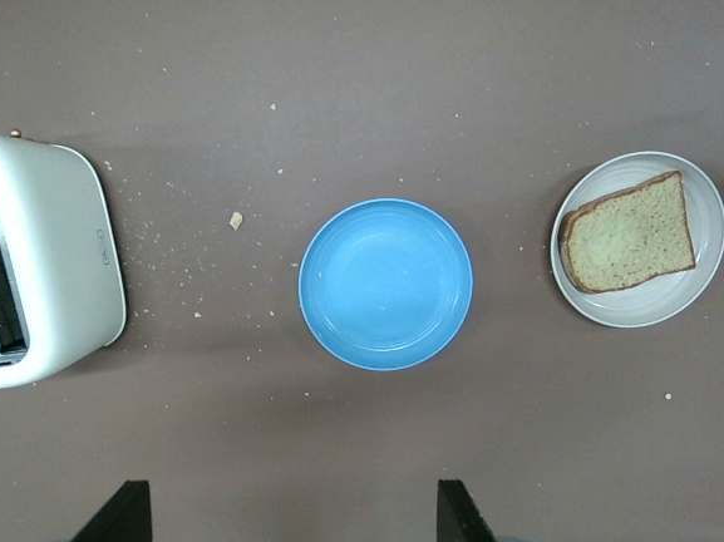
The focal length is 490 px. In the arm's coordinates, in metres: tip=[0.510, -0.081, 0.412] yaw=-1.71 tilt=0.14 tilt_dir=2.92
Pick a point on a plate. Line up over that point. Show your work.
Plate: pixel (385, 282)
Where the gripper would land: (321, 279)
Error right in the picture ≈ 0.075 m
Error up in the picture ≈ -0.005 m
Picture right, in the arm's axes = (cos(yaw), sin(yaw)) = (cos(-1.71), sin(-1.71)) = (-0.139, -0.990)
Picture up, in the arm's axes = (-sin(yaw), cos(yaw)) = (0.990, -0.139)
Move = error right × picture right + error up × picture up = 0.075 × (-0.139, -0.990) + (-0.005) × (0.990, -0.139) = (-0.015, -0.074) m
Goal = tip + move = (0.510, -0.081) + (-0.015, -0.074) = (0.495, -0.155) m
Length of the move = √((-0.015)² + (-0.074)²) = 0.076 m
Lined up to begin with (within 0.02 m)? 0.076 ≥ 0.02, so no
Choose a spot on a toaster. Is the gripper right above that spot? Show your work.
Toaster: pixel (19, 207)
Where the gripper would land: (321, 279)
Error right in the picture ≈ -0.247 m
Error up in the picture ≈ 0.092 m
Picture right, in the arm's axes = (cos(yaw), sin(yaw)) = (cos(-1.71), sin(-1.71)) = (-0.139, -0.990)
Picture up, in the arm's axes = (-sin(yaw), cos(yaw)) = (0.990, -0.139)
Move = error right × picture right + error up × picture up = -0.247 × (-0.139, -0.990) + 0.092 × (0.990, -0.139) = (0.125, 0.232) m
Goal = tip + move = (0.510, -0.081) + (0.125, 0.232) = (0.635, 0.151) m
Length of the move = √(0.125² + 0.232²) = 0.264 m
Lined up (within 0.02 m)? 0.264 ≥ 0.02, so no
